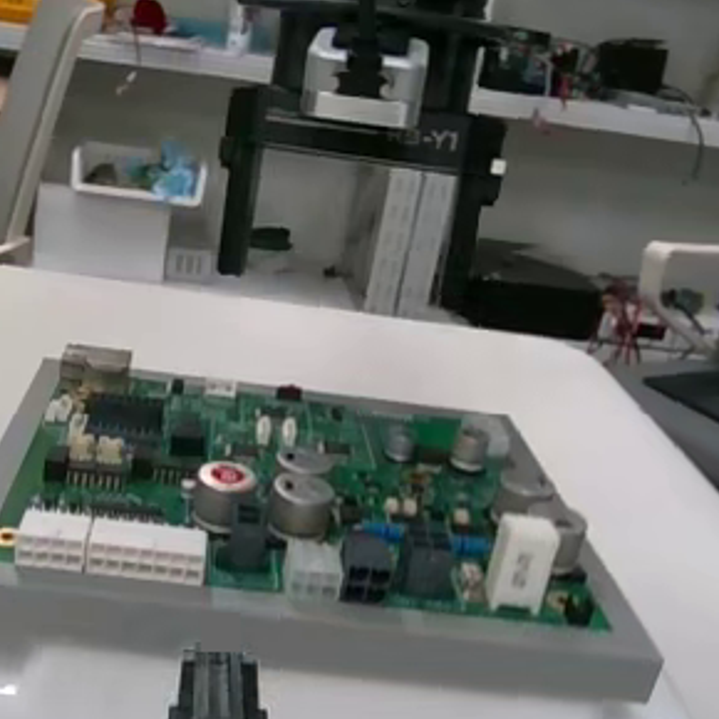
A person stands in front of the camera, facing it. Which of their hands, left or right, is nearer to the green circuit board near (147, 449)? Right
Is the green circuit board near (147, 449) closer to the right or left edge of the photo? Left
Is the strip of image to the left of the white connector block near (524, 559) wider than the strip to its right? Yes
